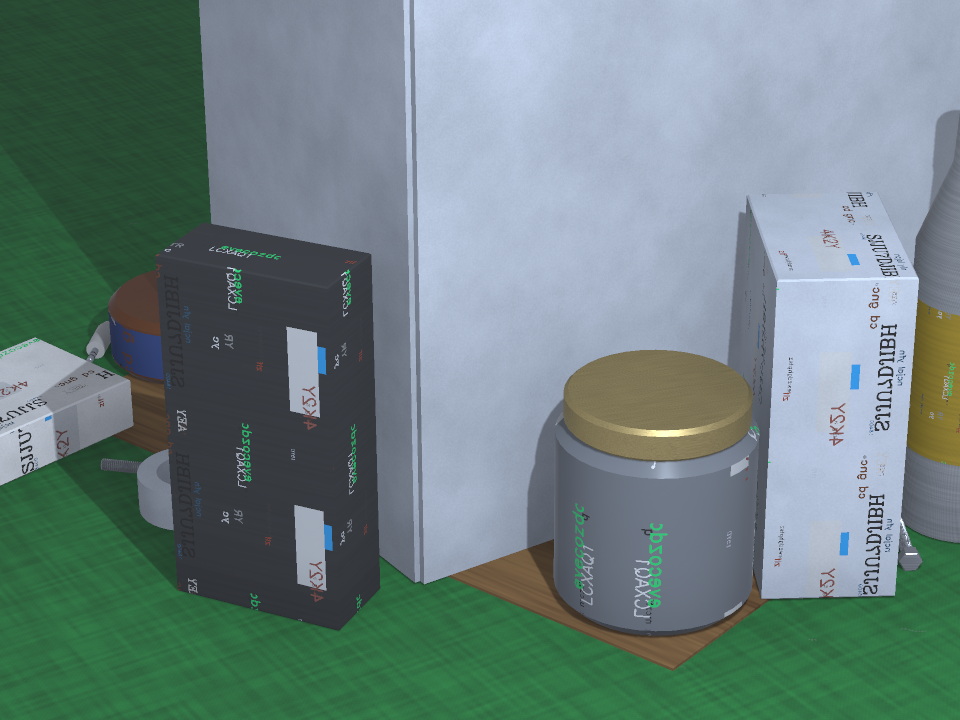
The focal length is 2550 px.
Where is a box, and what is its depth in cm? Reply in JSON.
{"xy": [827, 390], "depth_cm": 109.3}
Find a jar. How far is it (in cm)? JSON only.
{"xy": [655, 492], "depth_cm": 107.4}
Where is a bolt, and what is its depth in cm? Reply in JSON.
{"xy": [907, 551], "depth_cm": 116.0}
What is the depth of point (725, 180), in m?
1.166
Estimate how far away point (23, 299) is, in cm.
143.6
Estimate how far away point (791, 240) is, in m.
1.107
